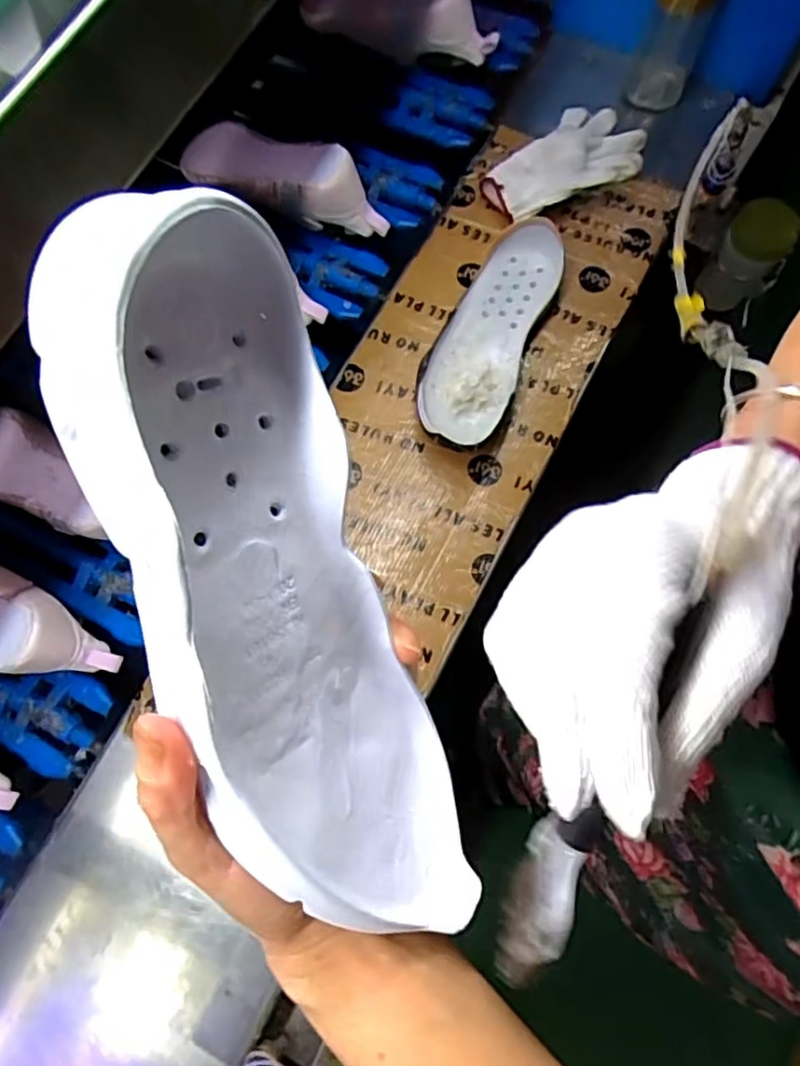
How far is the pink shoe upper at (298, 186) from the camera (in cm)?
69.3
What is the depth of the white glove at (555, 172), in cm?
67.3
